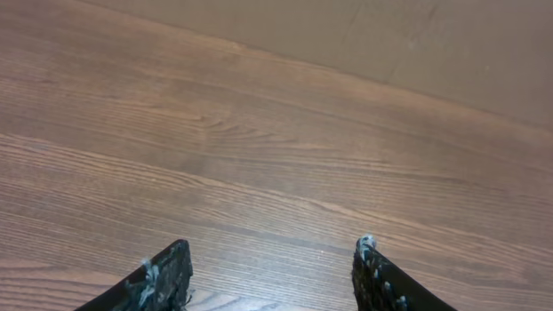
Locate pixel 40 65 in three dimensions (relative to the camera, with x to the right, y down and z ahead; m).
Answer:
(-0.422, -0.161, 0.511)

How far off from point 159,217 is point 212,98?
10.01 inches

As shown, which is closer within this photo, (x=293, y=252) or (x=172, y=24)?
(x=293, y=252)

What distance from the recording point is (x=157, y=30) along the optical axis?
0.641 m

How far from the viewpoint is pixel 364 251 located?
0.284ft

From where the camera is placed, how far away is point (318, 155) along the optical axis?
21.07 inches

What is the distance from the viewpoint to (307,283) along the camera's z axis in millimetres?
397

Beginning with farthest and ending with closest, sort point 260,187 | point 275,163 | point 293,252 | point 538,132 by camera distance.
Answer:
point 538,132
point 275,163
point 260,187
point 293,252

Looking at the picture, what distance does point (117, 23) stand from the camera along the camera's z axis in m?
0.623

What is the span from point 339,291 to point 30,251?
394mm

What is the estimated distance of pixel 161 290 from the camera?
7.2cm

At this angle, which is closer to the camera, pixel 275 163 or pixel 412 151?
pixel 275 163

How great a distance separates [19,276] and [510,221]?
77.6 cm

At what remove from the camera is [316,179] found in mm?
503

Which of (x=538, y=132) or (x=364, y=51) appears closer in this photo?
(x=364, y=51)

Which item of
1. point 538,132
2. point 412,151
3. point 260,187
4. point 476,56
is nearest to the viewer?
point 260,187

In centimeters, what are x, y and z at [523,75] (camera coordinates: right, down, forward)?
(58.1, -18.7, 67.3)

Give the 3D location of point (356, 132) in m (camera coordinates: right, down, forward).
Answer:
(0.165, -0.047, 0.594)

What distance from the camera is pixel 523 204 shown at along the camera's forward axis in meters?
0.584

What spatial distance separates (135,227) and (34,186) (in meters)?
0.150

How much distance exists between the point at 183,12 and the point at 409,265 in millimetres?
672

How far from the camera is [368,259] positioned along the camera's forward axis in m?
0.082

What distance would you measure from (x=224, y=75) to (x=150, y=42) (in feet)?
0.583
